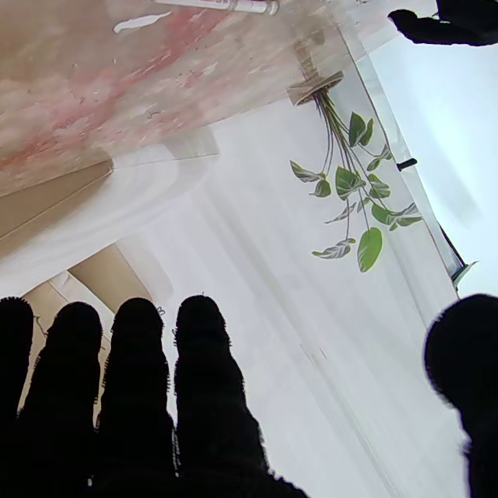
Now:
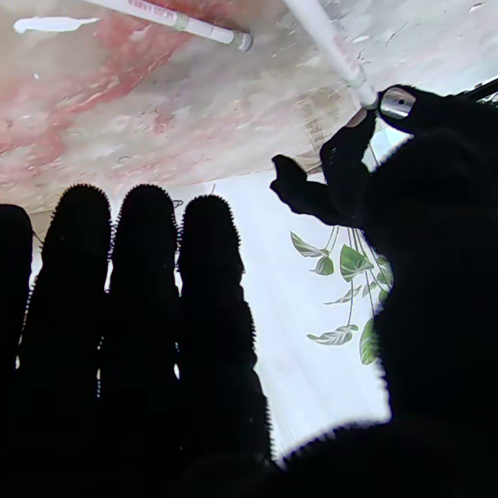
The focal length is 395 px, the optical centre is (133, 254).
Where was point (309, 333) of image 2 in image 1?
[313, 250]
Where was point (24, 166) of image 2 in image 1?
[78, 133]
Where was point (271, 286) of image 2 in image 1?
[277, 210]
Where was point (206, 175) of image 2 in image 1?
[213, 117]
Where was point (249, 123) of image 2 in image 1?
[259, 68]
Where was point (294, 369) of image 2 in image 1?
[304, 282]
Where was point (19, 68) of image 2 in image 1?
[105, 57]
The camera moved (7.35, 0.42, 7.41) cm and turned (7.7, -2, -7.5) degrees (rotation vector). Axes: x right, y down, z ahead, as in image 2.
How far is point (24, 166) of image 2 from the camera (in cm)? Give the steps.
Match in image 1: (78, 133)
Lens distortion: small
With the camera's turn undone = (78, 133) rotated by (-7.7, 2, 7.5) degrees = (106, 184)
Disparity in x = 106 - 24 = 82 px
Pixels from centre = 106 - 133 = -27 px
Depth = (focal length * move right - pixels from centre * move ahead) / disparity = (395 * 7.35 - (-27) * 7.41) / 82 = (2903.25 - (-200.07)) / 82 = 3103.32 / 82 = 37.8 cm
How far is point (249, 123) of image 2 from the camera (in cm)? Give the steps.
Match in image 1: (259, 68)
Lens distortion: small
With the camera's turn undone = (259, 68) rotated by (-7.7, 2, 7.5) degrees = (287, 145)
Disparity in x = 287 - 249 = 38 px
Pixels from centre = 287 - 133 = 154 px
Depth = (focal length * move right - pixels from centre * move ahead) / disparity = (395 * 7.35 - 154 * 7.41) / 38 = (2903.25 - 1141.14) / 38 = 1762.11 / 38 = 46.4 cm
